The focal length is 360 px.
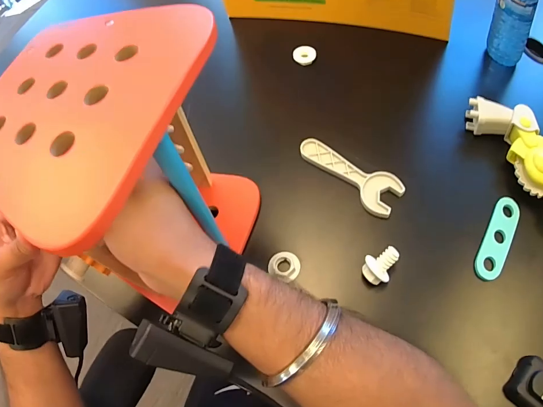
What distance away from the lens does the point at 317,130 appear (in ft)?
2.047

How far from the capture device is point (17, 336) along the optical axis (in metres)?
0.259

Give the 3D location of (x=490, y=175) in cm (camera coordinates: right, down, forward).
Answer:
(33.4, -3.6, 45.8)

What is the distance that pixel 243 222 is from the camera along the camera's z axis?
0.386 m

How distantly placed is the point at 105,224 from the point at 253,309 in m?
0.113

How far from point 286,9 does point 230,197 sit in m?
0.345

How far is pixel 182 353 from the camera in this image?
221 mm

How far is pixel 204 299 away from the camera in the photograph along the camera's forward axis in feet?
0.689

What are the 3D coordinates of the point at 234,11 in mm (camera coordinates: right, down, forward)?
(-53, -333, 551)

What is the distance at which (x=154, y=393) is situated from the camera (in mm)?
936

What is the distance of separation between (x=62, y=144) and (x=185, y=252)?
99 millimetres

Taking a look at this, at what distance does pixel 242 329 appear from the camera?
0.220m

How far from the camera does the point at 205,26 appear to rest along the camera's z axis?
0.190 m

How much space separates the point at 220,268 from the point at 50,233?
109mm

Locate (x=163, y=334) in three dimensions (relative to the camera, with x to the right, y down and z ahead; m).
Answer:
(-0.069, 0.089, 0.218)

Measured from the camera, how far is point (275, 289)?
22.5cm
